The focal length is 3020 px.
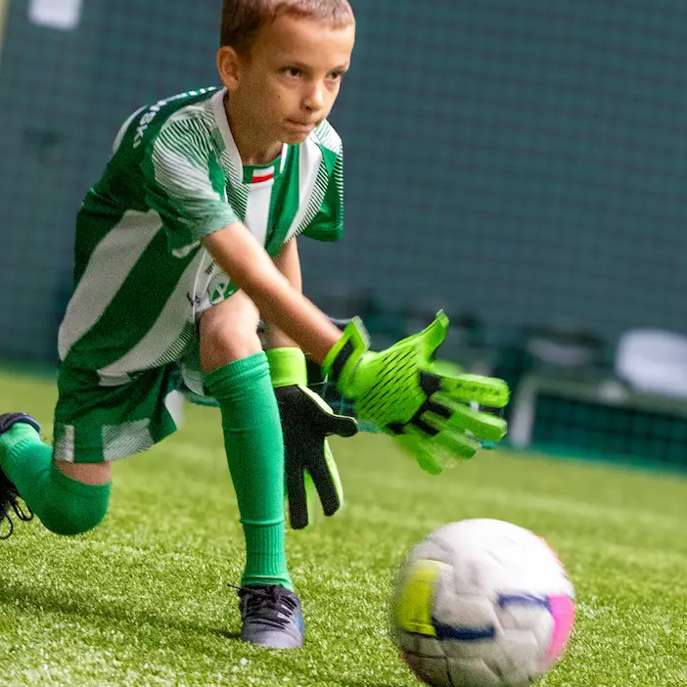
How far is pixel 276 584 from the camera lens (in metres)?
4.29

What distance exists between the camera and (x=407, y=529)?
25.4ft

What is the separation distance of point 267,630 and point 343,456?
892cm

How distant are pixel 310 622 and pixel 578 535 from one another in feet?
13.3

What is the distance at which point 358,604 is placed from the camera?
5077 millimetres

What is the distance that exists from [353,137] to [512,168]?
3.74ft

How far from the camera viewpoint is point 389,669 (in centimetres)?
409

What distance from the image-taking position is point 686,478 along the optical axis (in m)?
16.9

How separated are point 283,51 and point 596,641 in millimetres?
1300

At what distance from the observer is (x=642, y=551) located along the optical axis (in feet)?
26.8

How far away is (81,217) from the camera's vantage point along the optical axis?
4.79 meters

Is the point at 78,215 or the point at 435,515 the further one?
the point at 435,515

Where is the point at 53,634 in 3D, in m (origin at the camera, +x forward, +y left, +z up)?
(3.90, 0.38, -0.38)

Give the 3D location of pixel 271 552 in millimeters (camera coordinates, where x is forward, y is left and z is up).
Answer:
(4328, 103, -299)

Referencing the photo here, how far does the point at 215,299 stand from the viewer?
14.8 feet

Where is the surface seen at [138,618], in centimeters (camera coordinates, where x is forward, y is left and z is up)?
(432, 29, -39)

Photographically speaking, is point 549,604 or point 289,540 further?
point 289,540

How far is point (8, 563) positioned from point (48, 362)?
15.7 meters

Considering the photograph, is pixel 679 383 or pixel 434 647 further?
pixel 679 383

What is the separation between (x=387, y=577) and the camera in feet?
19.0

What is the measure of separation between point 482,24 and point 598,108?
1011 mm

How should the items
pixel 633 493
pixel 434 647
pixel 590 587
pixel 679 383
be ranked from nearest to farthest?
pixel 434 647 < pixel 590 587 < pixel 633 493 < pixel 679 383

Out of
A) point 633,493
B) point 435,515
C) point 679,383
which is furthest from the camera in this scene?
point 679,383
